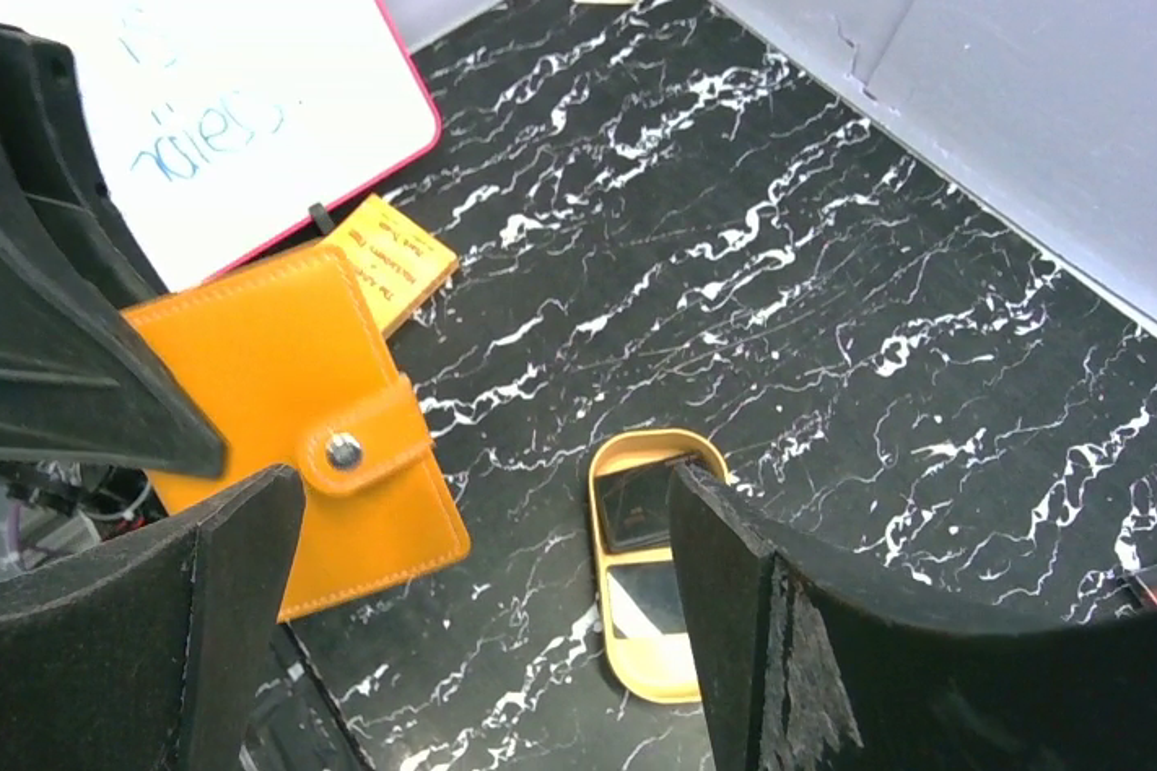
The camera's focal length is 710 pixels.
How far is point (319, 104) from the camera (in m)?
0.623
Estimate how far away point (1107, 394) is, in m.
0.566
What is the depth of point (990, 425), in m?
0.562
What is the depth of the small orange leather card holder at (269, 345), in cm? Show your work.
Physical size ≈ 10.1 cm
Edge pixels: (223, 277), (345, 601)
Size in pixels = √((345 − 223)² + (601 − 277)²) = 346 px
Distance = focal length × physical size ÷ size in pixels = 710 × 10.1 ÷ 346 = 20.7 cm
